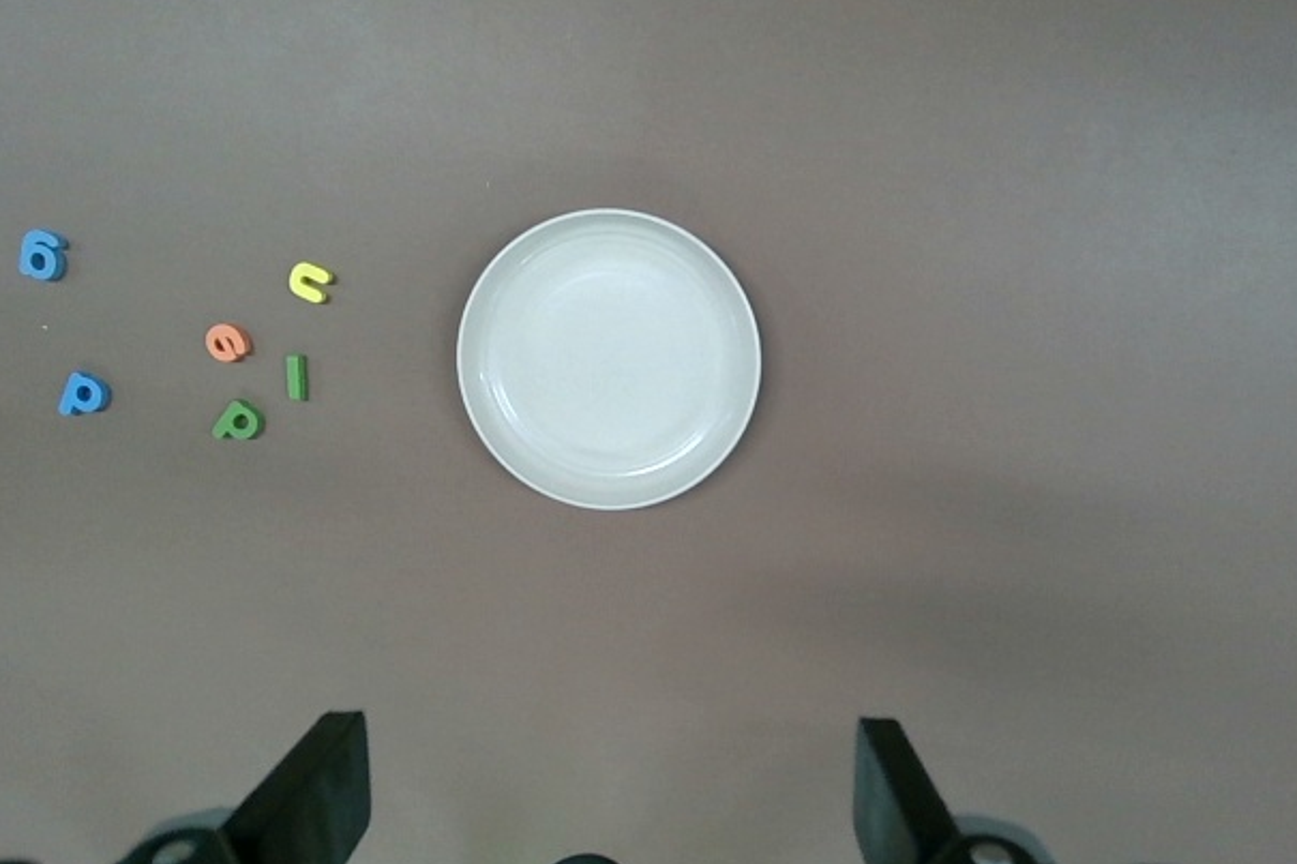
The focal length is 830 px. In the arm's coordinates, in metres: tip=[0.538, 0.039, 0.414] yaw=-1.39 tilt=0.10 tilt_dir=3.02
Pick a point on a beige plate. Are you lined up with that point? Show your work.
Beige plate: at (612, 359)
Going straight down, the gripper lands at: (670, 393)
Gap right in the picture ≈ -0.039 m
Gap up in the picture ≈ 0.024 m
Picture right, in the arm's axes = (cos(yaw), sin(yaw)) = (cos(-1.39), sin(-1.39)) = (0.180, -0.984)
Picture up, in the arm's axes = (-sin(yaw), cos(yaw)) = (0.984, 0.180)
Move = gap right × picture right + gap up × picture up = -0.039 × (0.180, -0.984) + 0.024 × (0.984, 0.180) = (0.017, 0.043) m
New position = tip + move = (0.538, 0.039) + (0.017, 0.043) = (0.555, 0.082) m
Length of the move = √(0.017² + 0.043²) = 0.046 m
Lined up (within 0.02 m)? 0.046 ≥ 0.02, so no
